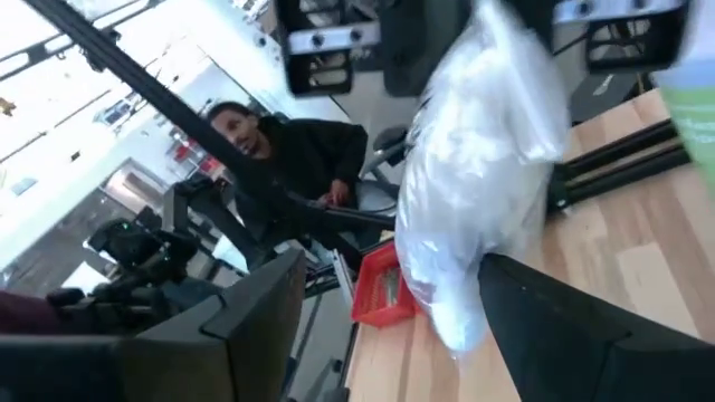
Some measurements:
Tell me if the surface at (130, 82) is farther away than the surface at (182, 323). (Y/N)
Y
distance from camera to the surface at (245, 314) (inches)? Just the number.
2.6
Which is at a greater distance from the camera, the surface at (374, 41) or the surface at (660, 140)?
surface at (660, 140)
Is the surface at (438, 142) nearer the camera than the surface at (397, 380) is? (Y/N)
Y
